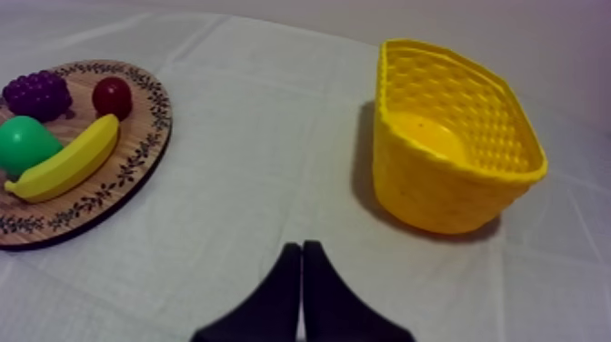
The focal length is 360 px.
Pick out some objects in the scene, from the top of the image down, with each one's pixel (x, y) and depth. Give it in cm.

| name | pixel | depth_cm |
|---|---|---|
| purple toy grapes | [44, 95] | 31.5 |
| red toy fruit | [113, 95] | 33.9 |
| round wooden plate | [145, 135] | 34.2 |
| green toy fruit | [25, 143] | 25.5 |
| yellow basket | [454, 145] | 43.1 |
| yellow toy banana | [56, 176] | 26.3 |

